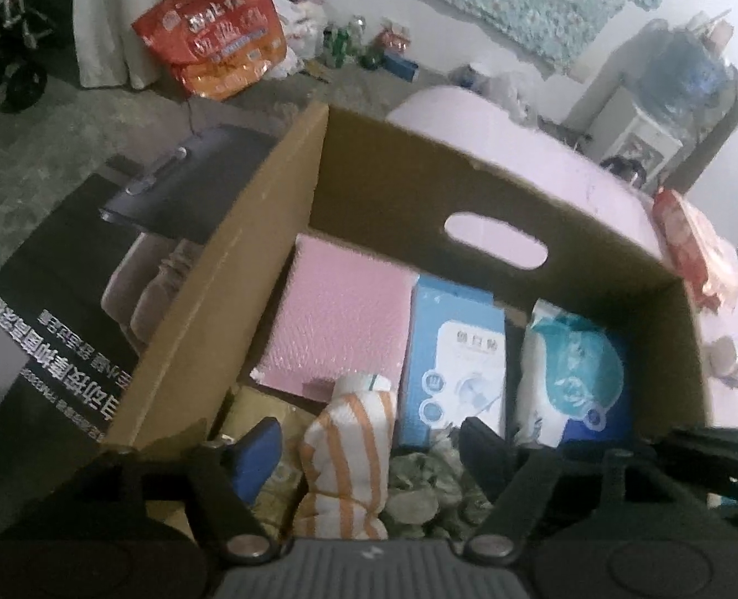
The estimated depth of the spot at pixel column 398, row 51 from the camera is 1.44 meters.
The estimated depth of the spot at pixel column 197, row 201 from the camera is 0.37 meters.
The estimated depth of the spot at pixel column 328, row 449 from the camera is 0.19 meters.
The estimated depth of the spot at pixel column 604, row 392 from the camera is 0.25 meters.
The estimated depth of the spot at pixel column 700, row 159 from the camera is 1.24 meters.
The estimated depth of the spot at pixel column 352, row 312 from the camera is 0.25 meters.
